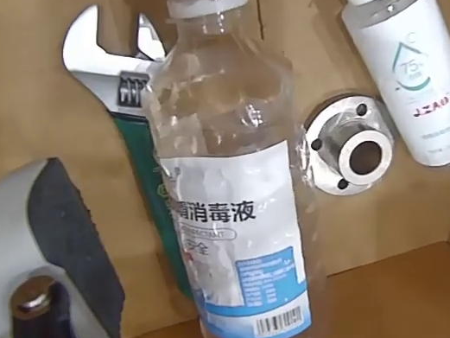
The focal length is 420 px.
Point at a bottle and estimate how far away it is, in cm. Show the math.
Location: (391, 15)
Edges: (355, 44), (438, 5)
Span in pixels = √((438 − 355)² + (44 − 5)²) = 92 px
Actual span ≈ 3.8 cm
Distance from the camera = focal length × actual span ÷ span in pixels = 420 × 3.8 ÷ 92 = 17.3 cm
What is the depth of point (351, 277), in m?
0.25
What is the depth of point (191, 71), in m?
0.14
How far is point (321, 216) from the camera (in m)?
0.24
